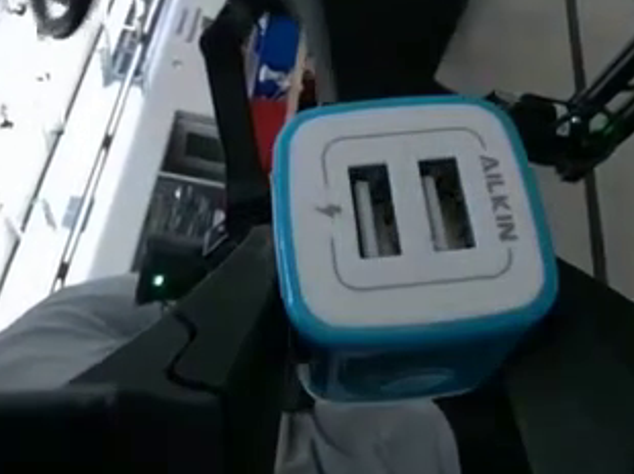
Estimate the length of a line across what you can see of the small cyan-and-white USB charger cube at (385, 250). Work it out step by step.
Real size: about 3.3 cm
Opposite edges: (279, 261), (550, 234)
Size in pixels = sqrt((550 - 279)^2 + (261 - 234)^2) = 272 px
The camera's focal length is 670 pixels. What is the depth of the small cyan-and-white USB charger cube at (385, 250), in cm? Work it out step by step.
Distance from the camera = focal length * real size / size in pixels = 670 * 3.3 / 272 = 8.1 cm
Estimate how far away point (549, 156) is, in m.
0.682
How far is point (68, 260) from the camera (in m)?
3.948
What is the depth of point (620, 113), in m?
0.634
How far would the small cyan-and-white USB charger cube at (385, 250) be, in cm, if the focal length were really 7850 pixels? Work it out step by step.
Distance from the camera = focal length * real size / size in pixels = 7850 * 3.3 / 272 = 95.2 cm
